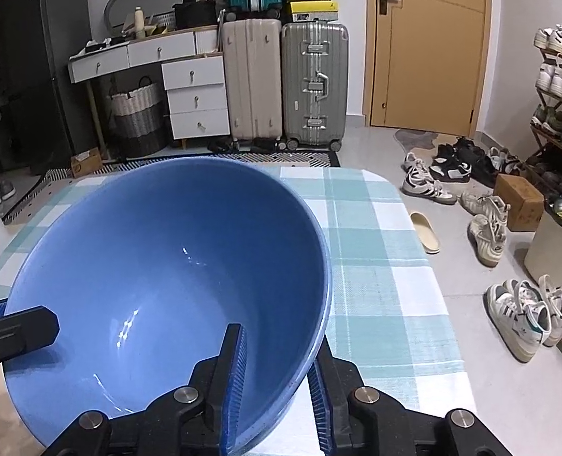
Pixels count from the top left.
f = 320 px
how far away is the large blue bowl at [166, 272] from the camera in this shot -> Around 21.5 centimeters
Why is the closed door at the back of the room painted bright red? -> It is not red; it is tan.
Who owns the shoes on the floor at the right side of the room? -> The photo cannot show who owns them.
depth of pixel [380, 241] -> Around 45.5 centimeters
distance from pixel [107, 127] to pixel [380, 241]? -> Around 230.6 centimeters
How far is the large blue bowl at [166, 272] located from pixel [188, 147]? -> Around 205.1 centimeters
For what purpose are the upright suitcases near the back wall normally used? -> Carrying belongings when travelling.
